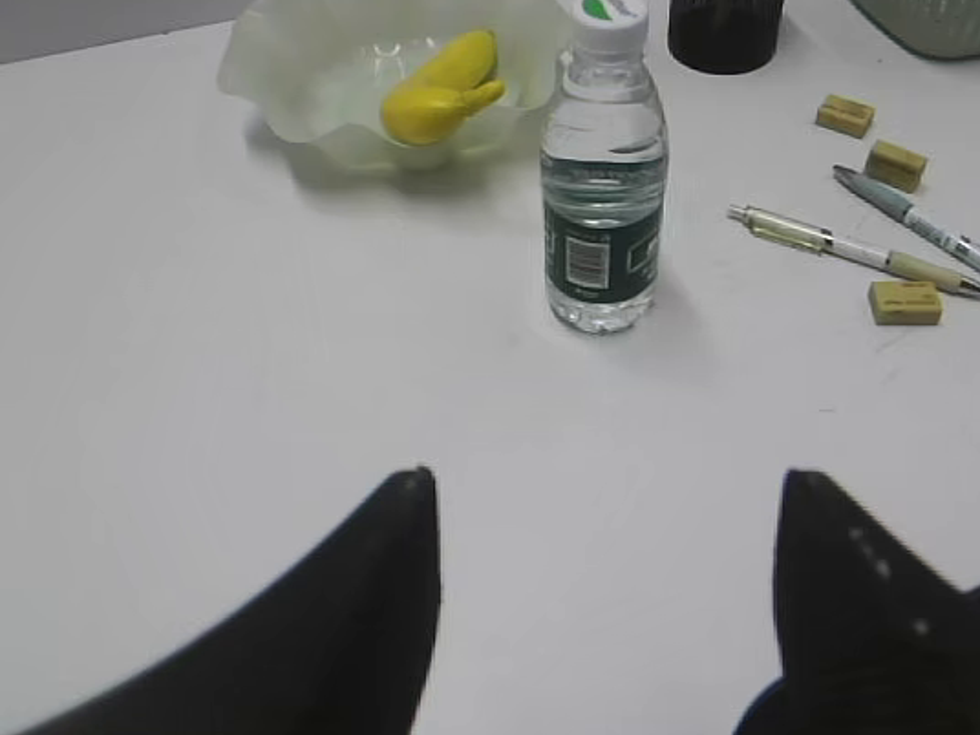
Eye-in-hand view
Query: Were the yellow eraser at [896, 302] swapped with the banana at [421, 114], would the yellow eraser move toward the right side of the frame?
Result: no
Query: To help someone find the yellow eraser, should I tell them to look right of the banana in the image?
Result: yes
